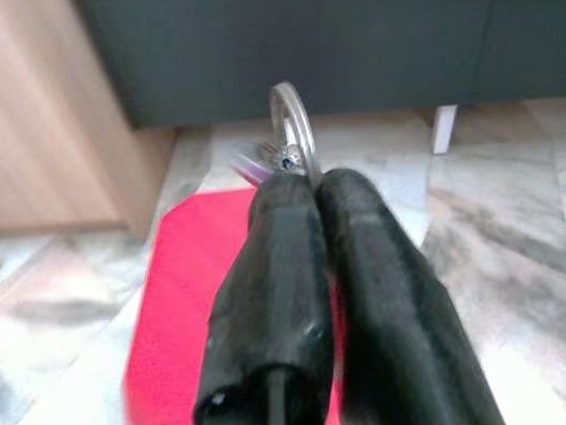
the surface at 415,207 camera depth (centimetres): 107.6
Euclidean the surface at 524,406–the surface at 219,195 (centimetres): 65.1
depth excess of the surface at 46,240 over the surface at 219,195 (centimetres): 60.3
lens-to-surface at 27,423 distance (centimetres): 83.7
